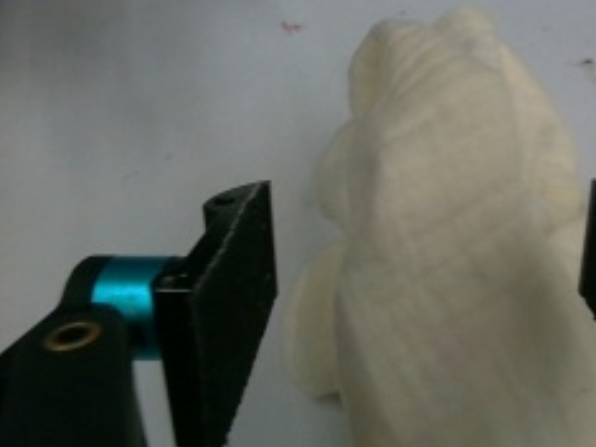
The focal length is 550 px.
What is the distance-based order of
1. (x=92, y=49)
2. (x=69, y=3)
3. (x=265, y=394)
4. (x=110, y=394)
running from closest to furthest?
(x=110, y=394) < (x=265, y=394) < (x=92, y=49) < (x=69, y=3)

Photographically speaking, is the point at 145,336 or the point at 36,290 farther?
the point at 36,290

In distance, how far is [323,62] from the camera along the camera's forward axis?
24.6 cm

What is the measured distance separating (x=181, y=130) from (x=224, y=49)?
0.05 metres

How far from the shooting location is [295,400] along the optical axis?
17.3 centimetres

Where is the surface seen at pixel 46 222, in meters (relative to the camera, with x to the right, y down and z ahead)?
(-0.095, -0.001, 0.226)

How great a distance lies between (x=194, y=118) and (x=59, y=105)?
0.06m

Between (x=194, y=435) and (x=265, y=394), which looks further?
(x=265, y=394)

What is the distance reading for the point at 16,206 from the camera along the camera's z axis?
232mm

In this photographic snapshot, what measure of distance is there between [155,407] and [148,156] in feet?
0.33

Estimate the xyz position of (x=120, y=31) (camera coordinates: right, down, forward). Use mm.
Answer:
(-86, -94, 279)

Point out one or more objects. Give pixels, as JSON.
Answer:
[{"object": "cloth", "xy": [445, 278]}]

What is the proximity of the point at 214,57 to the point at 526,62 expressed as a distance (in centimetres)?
14.1

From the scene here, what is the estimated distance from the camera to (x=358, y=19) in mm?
257

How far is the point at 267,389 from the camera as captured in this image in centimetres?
17.7

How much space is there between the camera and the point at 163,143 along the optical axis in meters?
0.24

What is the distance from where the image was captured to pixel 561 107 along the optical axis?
8.33 inches

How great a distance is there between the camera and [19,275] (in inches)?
8.48
